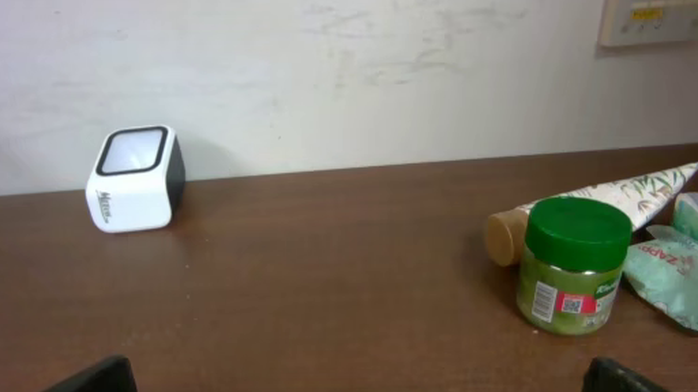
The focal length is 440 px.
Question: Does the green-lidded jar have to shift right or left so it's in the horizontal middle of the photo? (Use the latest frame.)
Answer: left

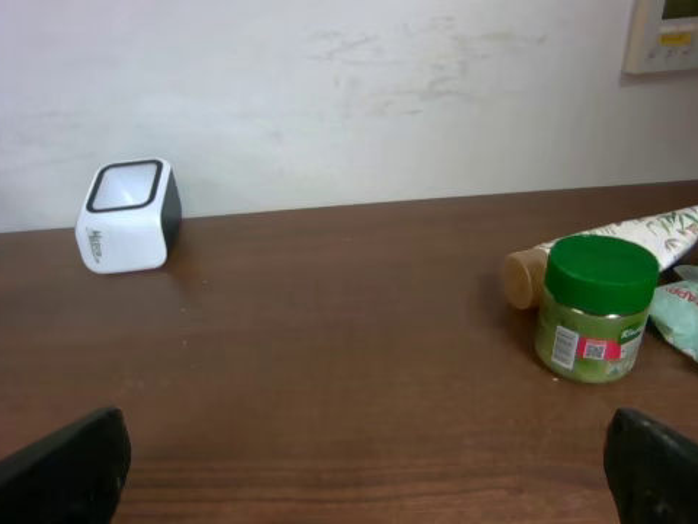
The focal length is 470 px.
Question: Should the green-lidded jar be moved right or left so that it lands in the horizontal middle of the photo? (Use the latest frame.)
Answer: left

